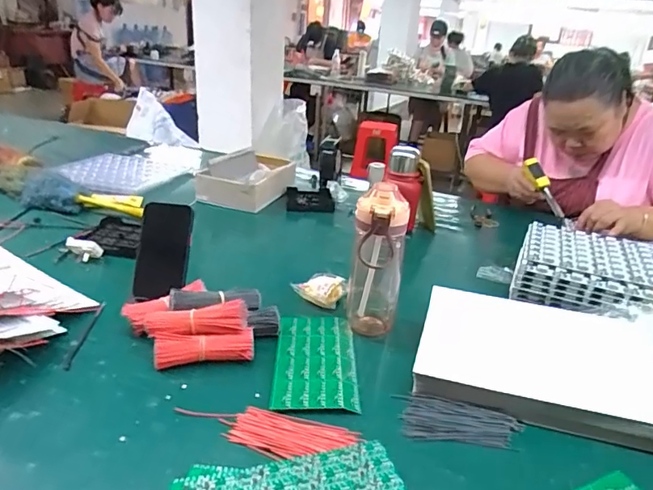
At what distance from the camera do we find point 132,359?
626 millimetres

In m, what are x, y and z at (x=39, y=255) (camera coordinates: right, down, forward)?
(-0.489, 0.017, 0.866)

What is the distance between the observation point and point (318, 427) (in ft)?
1.749

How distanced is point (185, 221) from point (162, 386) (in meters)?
0.276

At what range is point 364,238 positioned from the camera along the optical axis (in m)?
0.637

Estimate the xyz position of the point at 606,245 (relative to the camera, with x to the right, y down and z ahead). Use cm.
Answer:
(51.7, 0.1, 86.2)

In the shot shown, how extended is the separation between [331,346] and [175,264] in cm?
32.6

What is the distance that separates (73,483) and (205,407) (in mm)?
139

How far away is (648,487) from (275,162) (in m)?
1.065

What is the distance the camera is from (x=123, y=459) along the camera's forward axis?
1.604 feet

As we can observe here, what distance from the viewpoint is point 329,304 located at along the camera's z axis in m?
0.764

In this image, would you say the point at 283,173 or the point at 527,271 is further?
the point at 283,173

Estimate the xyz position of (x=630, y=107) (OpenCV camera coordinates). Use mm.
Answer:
(718, -323, 1097)

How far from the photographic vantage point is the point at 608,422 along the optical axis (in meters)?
0.520

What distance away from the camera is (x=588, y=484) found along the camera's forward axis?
0.470 metres

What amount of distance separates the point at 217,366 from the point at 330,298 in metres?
0.212

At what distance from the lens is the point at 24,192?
3.445 feet

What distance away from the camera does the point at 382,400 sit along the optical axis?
58.5cm

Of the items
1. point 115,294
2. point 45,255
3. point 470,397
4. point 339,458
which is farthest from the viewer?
point 45,255

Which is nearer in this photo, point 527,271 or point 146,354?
point 146,354

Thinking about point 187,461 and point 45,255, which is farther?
point 45,255

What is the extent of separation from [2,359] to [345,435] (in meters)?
0.414

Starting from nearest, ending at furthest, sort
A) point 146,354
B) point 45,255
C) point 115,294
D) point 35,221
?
point 146,354 → point 115,294 → point 45,255 → point 35,221
